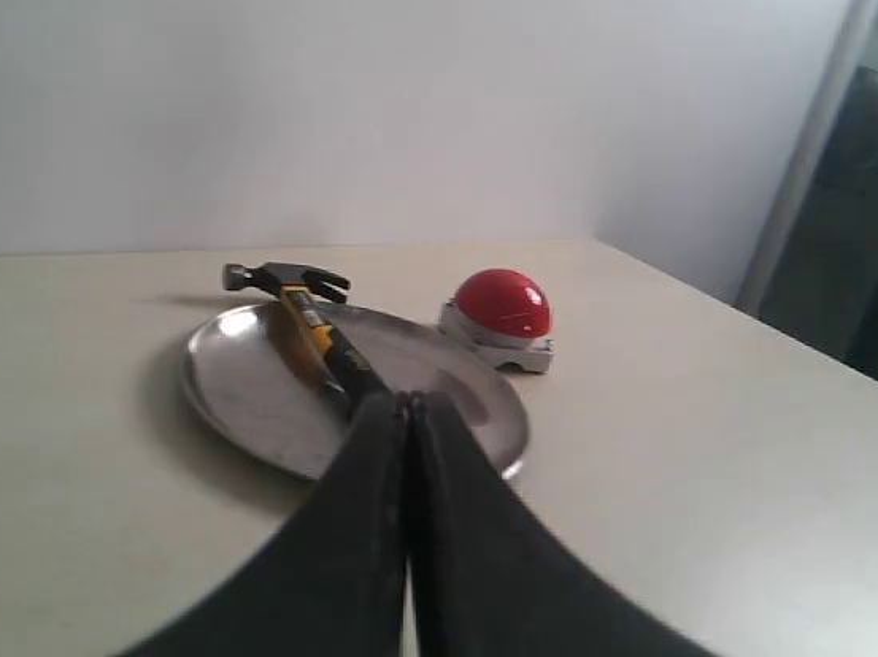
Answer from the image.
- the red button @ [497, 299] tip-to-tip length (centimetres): 8.2
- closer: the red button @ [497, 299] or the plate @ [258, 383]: plate
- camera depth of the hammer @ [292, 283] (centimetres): 59.0
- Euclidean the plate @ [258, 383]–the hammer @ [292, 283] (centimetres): 9.1
